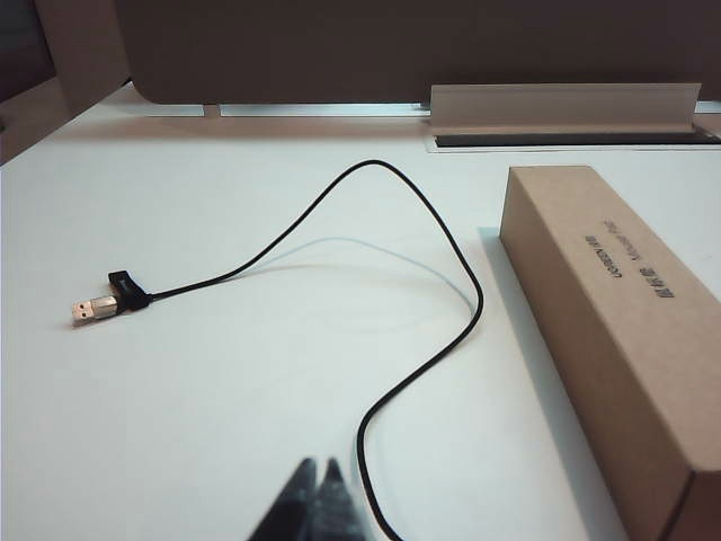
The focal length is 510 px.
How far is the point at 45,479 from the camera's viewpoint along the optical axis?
0.839 feet

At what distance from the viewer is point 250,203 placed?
0.526m

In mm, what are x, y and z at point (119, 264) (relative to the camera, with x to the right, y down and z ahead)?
(-207, -6, 426)

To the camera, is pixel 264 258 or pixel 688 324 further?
pixel 264 258

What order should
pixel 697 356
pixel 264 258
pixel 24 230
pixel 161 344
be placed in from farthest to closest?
pixel 24 230 > pixel 264 258 > pixel 161 344 > pixel 697 356

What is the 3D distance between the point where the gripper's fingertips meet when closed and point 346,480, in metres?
0.172

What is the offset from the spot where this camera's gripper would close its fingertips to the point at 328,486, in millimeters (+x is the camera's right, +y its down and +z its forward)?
(-11, 66, 155)

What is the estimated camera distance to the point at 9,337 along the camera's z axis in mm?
348

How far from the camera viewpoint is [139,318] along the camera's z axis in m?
0.365

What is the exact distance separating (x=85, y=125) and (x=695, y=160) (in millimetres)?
820

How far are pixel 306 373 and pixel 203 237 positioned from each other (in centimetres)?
20.9

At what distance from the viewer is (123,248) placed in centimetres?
44.8

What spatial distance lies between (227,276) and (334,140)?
0.344 meters

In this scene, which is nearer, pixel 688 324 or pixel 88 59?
pixel 688 324

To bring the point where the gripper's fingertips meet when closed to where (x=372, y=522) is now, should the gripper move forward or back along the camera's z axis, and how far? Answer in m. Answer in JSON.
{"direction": "forward", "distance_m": 0.140}

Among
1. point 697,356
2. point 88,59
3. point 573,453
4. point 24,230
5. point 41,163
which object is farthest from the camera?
point 88,59

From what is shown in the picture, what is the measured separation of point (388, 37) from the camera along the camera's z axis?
701 mm

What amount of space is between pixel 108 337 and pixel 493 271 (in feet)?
0.948

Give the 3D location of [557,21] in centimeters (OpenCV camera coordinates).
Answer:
(25.0, -33.5, 68.9)

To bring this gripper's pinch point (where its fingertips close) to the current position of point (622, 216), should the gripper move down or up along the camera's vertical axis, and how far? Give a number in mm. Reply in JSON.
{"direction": "up", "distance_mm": 75}

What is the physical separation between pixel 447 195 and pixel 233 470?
367 millimetres

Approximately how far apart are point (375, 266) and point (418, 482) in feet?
0.663

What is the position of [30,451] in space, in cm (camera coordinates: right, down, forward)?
(-17.9, 9.5, 27.0)

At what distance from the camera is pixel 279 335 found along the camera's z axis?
1.142 ft

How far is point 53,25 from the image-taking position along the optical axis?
3.411 ft

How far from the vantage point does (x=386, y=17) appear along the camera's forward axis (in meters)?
0.686
